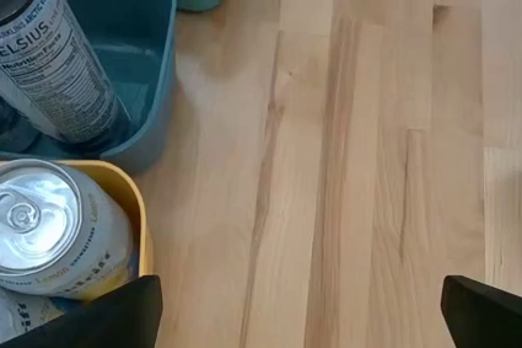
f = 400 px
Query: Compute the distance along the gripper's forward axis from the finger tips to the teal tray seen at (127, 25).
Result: roughly 252 millimetres
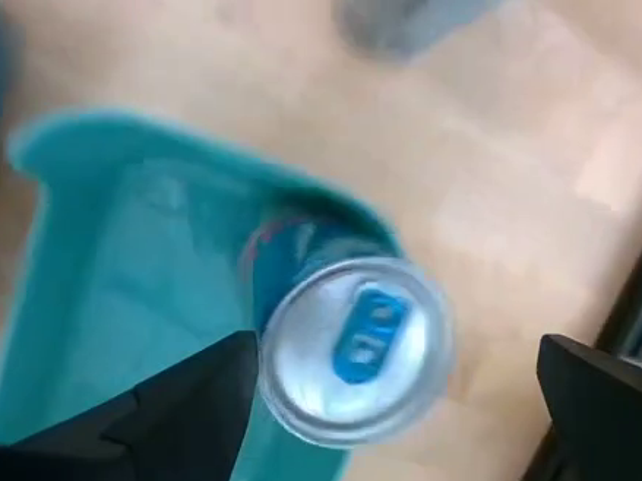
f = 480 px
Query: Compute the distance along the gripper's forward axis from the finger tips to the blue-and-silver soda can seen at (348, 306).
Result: roughly 20 millimetres
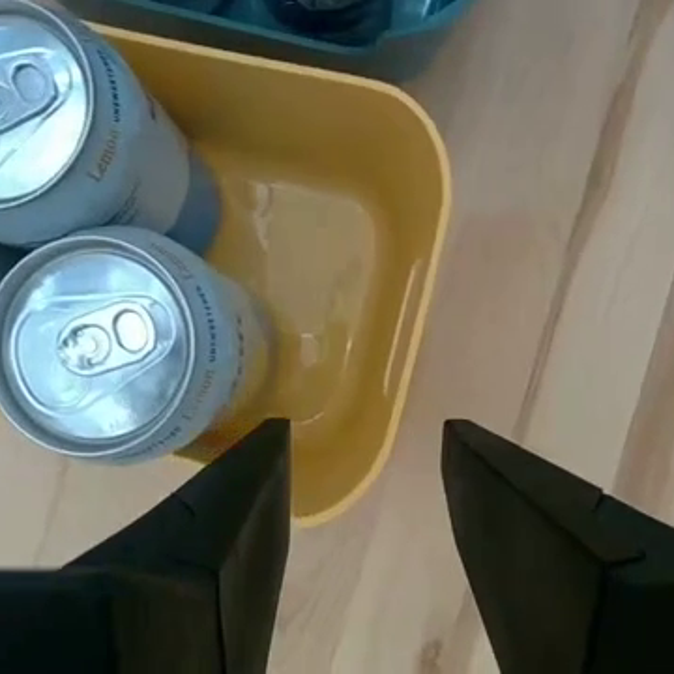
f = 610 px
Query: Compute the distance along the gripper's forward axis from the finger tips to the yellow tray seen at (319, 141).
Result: roughly 152 millimetres
